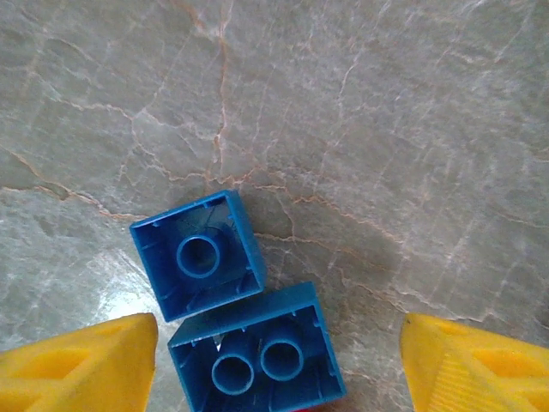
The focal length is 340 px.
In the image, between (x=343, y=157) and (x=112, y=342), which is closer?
(x=112, y=342)

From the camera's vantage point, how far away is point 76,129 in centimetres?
12.1

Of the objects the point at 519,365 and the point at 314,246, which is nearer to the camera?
the point at 519,365

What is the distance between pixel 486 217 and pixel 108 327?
125 mm

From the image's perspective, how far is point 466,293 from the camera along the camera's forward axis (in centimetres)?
12.1

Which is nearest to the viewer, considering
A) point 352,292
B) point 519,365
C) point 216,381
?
point 519,365

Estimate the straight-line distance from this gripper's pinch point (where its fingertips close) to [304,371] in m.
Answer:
0.026

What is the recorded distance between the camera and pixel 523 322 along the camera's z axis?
121 mm

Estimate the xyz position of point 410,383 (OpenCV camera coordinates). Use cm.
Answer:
(3.5, 4.8, 8.8)

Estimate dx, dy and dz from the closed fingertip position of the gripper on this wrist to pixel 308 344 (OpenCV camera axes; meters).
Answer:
(0.010, 0.011, 0.016)

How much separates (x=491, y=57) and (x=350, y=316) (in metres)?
0.104

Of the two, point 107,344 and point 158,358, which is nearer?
point 107,344

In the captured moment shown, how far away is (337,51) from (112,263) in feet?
0.366

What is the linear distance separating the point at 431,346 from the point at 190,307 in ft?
0.219

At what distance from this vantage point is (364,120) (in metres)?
0.118

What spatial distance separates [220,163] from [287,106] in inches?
1.23

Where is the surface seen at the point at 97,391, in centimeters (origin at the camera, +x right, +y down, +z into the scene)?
(-3.5, 3.6, 6.4)

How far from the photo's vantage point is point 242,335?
0.107 metres

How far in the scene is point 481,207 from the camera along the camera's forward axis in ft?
0.390

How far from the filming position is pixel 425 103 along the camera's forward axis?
11.7 centimetres

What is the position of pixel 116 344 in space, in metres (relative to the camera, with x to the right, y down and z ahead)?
(-0.035, 0.031, 0.072)

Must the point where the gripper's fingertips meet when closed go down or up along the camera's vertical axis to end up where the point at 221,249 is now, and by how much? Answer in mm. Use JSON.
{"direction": "up", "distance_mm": 21}

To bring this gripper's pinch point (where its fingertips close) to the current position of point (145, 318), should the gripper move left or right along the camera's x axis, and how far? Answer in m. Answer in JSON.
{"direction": "left", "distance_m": 0.034}

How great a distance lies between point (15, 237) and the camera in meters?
0.124

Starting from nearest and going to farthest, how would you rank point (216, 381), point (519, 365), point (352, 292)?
point (519, 365) < point (216, 381) < point (352, 292)

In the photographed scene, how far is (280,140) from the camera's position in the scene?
0.391ft

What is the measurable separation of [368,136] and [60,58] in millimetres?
114
